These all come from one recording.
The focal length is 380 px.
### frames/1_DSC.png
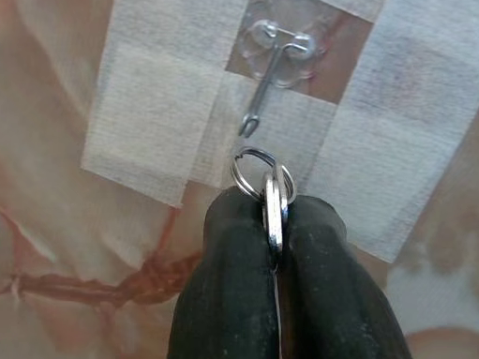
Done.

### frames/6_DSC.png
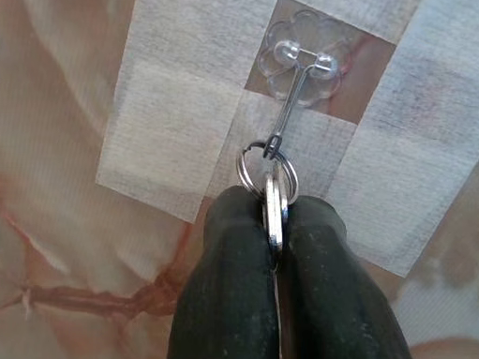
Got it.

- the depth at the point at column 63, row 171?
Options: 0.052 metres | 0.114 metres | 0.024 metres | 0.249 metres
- 0.114 metres
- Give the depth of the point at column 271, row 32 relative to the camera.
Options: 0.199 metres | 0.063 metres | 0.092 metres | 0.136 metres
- 0.092 metres
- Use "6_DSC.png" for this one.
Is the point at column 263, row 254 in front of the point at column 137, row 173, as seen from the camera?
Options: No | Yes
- Yes
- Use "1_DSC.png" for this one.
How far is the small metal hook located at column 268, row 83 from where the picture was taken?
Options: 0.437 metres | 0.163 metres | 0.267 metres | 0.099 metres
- 0.099 metres
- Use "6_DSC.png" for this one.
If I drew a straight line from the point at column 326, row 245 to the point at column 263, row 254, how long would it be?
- 0.013 metres
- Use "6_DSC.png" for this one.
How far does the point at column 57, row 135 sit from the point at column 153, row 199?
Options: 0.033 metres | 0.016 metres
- 0.033 metres
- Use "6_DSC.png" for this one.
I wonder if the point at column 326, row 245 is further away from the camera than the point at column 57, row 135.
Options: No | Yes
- No
